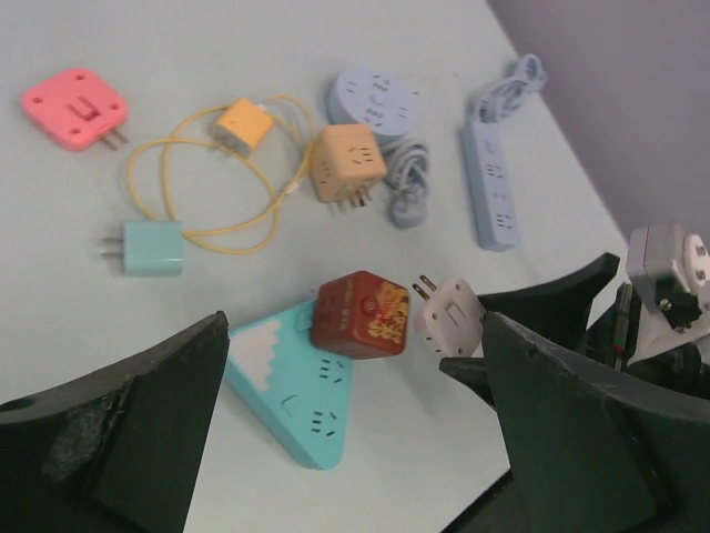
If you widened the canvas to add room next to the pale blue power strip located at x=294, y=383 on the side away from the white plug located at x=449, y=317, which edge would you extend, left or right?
Left

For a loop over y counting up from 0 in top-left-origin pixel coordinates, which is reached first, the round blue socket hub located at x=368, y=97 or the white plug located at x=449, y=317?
The round blue socket hub

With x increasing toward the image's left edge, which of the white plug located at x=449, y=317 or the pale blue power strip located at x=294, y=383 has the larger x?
The pale blue power strip

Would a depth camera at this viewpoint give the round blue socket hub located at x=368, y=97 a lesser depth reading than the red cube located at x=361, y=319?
No

